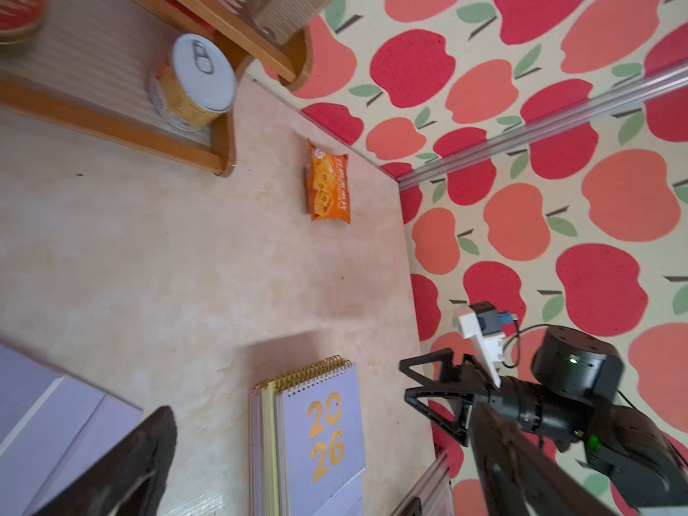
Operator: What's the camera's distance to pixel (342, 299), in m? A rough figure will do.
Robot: About 0.55 m.
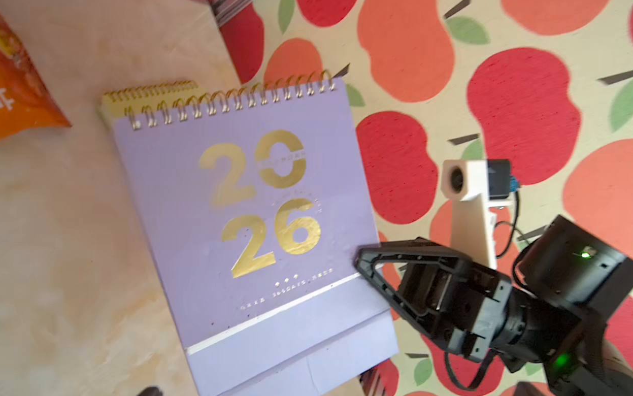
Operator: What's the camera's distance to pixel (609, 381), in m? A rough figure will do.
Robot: About 0.23 m.
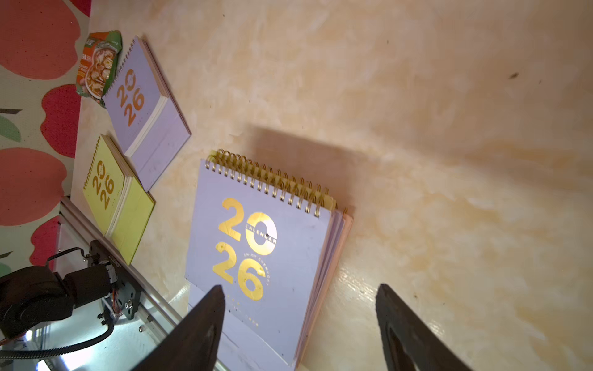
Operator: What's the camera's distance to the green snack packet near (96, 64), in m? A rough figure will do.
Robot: About 0.43 m.
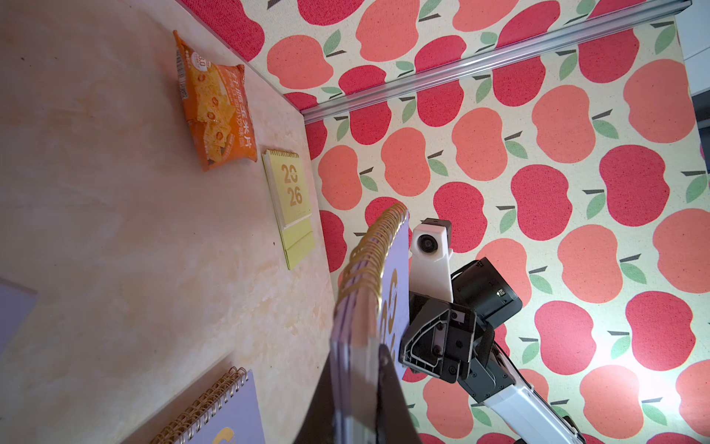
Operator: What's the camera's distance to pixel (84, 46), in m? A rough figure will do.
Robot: About 0.21 m.
